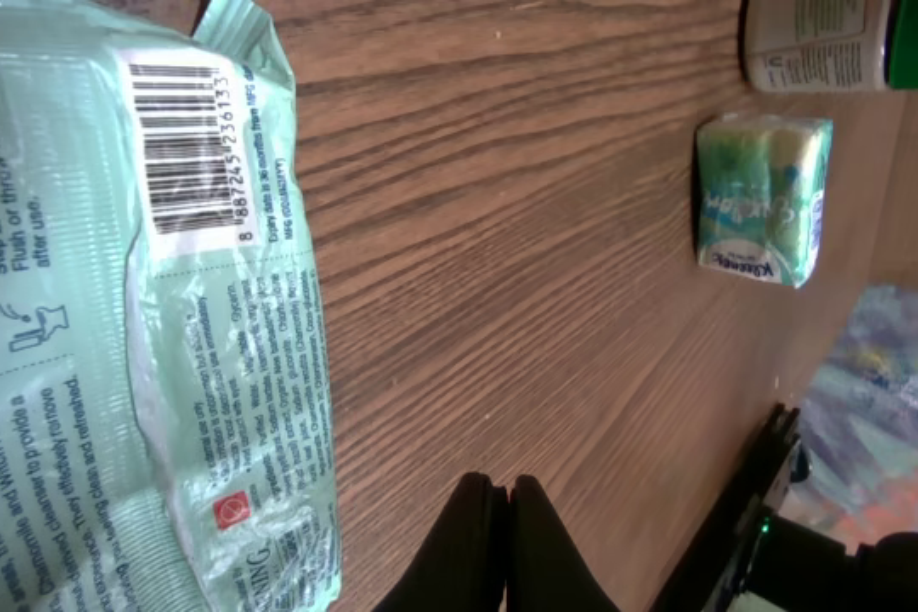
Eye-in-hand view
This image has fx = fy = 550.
Trimming one side off the image so that the teal packet @ [762, 153] stays in, which side goes, the left or right? left
On a crowded shelf, which would be harder to squeeze into a gap, the barcode @ [184, 102] or the teal packet @ [762, 153]? the teal packet
Held up as a printed transparency and seen from its printed side, which side of the teal packet @ [762, 153] would the barcode @ [184, 102] be on, left or right? left
Swinging the camera right or left: which one points it more away from the barcode @ [184, 102]? right
